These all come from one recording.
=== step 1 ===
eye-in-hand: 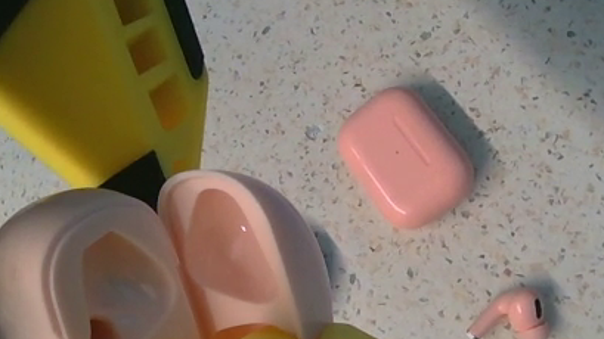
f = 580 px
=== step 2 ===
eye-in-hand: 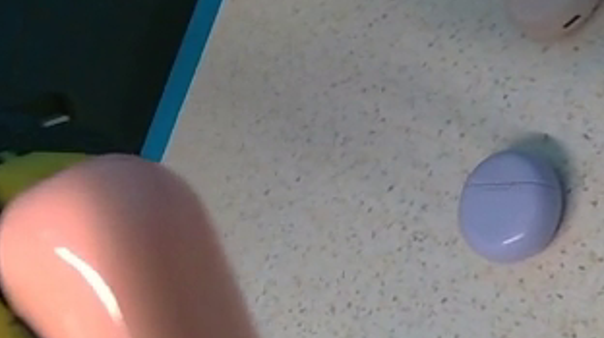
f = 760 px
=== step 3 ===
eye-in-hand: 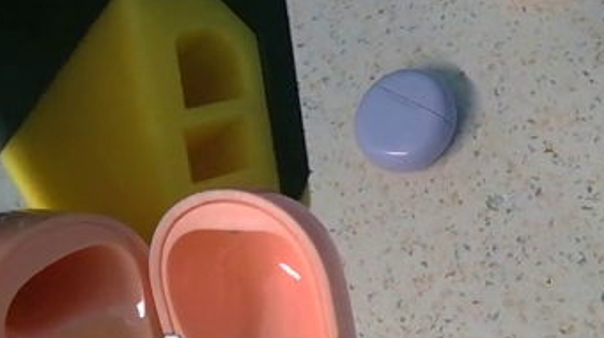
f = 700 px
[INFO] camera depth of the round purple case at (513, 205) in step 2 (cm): 32
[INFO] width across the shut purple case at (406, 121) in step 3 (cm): 5
